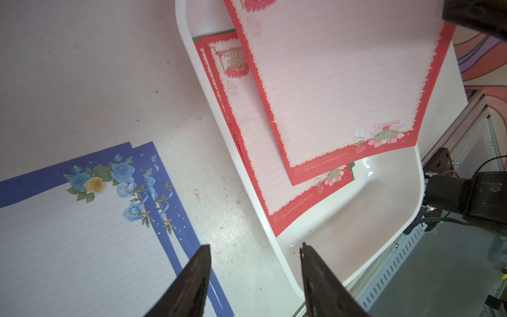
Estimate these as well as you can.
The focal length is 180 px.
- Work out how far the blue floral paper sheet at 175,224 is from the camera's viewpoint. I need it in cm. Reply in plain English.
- From where the picture was taken, the blue floral paper sheet at 175,224 is about 21.4 cm away.
